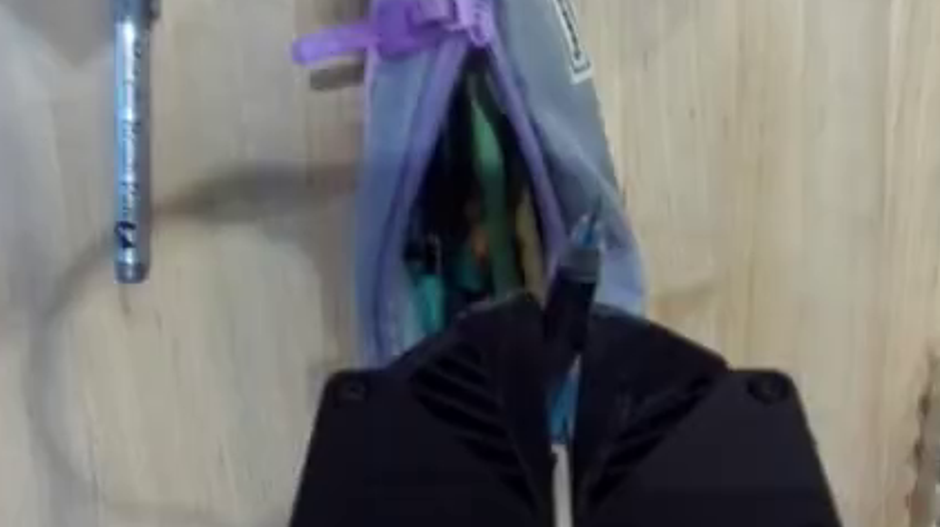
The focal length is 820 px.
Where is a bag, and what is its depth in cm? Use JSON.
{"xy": [465, 36], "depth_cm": 24.8}
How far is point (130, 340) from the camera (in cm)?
32.8
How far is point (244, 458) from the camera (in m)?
0.346
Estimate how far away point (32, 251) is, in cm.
31.4
